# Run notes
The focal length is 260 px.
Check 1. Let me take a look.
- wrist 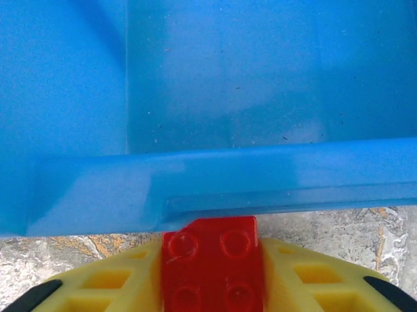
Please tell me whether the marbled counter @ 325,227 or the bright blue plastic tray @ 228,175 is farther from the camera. The marbled counter
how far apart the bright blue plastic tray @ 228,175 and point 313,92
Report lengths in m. About 0.075 m
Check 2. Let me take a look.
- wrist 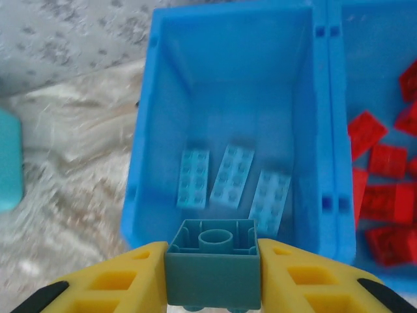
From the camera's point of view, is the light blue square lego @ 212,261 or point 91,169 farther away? Point 91,169
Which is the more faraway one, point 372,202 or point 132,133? Point 132,133
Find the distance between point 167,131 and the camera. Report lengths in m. About 0.251 m
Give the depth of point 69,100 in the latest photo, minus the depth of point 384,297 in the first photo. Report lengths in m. 0.312 m
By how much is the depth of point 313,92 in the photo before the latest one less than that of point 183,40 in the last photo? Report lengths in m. 0.148 m
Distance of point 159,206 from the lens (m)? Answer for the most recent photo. About 0.236 m
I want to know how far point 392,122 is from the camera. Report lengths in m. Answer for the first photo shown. About 0.103 m
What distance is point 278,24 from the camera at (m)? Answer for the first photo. About 0.110 m
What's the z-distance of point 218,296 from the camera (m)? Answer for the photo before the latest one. About 0.078 m
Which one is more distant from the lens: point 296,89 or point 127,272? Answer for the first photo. Point 296,89
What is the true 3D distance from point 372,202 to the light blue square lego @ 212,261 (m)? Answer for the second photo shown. About 0.220 m
